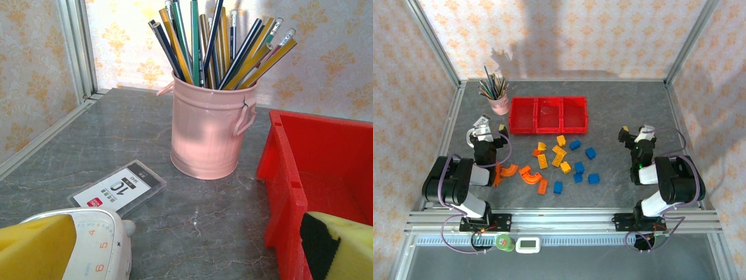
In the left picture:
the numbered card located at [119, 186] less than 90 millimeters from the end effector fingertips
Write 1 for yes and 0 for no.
0
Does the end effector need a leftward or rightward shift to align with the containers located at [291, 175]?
right
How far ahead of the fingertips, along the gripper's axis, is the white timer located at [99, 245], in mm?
41 millimeters
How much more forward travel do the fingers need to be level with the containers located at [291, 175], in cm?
7.8 centimeters
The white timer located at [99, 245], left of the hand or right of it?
left
